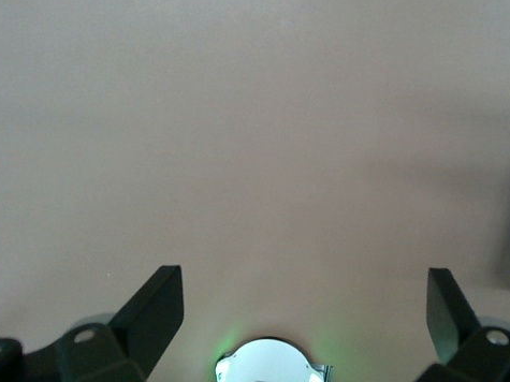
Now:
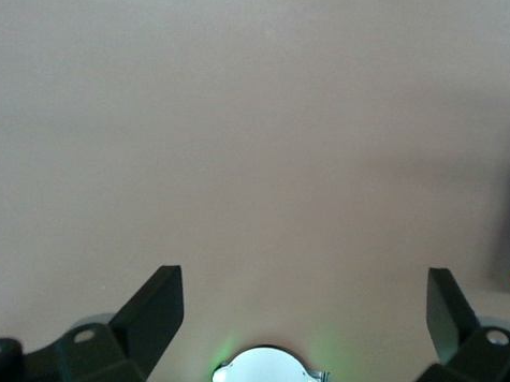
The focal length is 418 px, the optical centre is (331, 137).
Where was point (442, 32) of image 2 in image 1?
[458, 27]
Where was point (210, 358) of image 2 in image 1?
[214, 349]
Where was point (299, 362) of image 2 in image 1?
[302, 354]
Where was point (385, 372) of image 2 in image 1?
[389, 367]
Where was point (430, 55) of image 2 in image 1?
[444, 49]
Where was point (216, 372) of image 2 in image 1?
[219, 363]
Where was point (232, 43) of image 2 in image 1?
[246, 32]
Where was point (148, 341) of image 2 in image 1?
on the gripper
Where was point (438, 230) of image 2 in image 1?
[446, 225]
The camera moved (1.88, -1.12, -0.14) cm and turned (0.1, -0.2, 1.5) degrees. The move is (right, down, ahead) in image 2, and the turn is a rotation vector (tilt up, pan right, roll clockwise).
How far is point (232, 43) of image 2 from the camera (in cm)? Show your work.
Same point in image 1: (246, 32)
Lens distortion: small
With the camera's turn undone = (246, 32) rotated by (-0.1, 0.2, -1.5) degrees = (245, 35)
Parallax in x = 245 - 232 = 13 px
Pixels from centre = 245 - 331 = -86 px
Depth = (focal length * move right - pixels from centre * move ahead) / parallax = (418 * 1.88 - (-86) * (-0.14)) / 13 = (785.84 - 12.04) / 13 = 773.8 / 13 = 59.5 cm
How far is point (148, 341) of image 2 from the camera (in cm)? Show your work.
Same point in image 1: it moves with the camera, so can't triangulate
Depth ≈ 12.3 cm
